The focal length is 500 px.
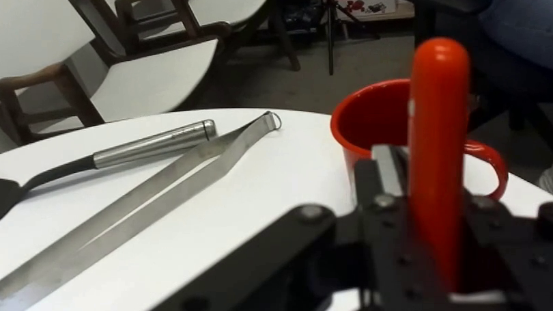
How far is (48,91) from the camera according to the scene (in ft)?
4.23

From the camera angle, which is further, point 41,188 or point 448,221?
point 41,188

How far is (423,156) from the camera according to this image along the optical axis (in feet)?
0.38

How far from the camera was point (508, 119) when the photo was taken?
1.61 m

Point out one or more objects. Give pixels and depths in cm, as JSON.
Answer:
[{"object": "red-handled spoon", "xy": [438, 143], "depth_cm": 11.2}]

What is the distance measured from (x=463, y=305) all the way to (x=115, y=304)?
0.34 meters

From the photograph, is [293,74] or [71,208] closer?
[71,208]

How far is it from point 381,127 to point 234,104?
4.703 ft

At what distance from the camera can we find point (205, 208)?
438mm

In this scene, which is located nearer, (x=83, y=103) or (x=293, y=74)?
(x=83, y=103)

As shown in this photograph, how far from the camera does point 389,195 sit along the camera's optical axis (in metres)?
0.13

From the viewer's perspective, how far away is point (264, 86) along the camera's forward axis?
229.4cm

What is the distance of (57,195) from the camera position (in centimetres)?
51.9

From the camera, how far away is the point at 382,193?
5.17 inches

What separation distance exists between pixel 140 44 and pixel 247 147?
4.664ft

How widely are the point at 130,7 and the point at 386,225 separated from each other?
177.5 centimetres

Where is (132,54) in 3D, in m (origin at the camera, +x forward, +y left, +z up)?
(1.808, 0.515, 0.365)

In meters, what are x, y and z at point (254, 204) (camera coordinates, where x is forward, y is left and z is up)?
(0.426, 0.018, -0.041)
